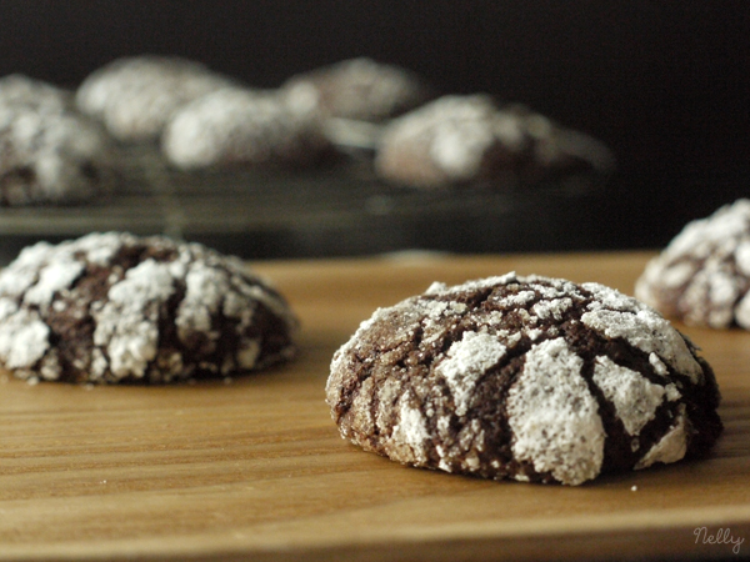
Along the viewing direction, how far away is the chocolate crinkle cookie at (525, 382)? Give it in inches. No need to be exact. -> Somewhere near 7 inches.
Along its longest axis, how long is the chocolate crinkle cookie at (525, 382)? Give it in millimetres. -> around 50 millimetres
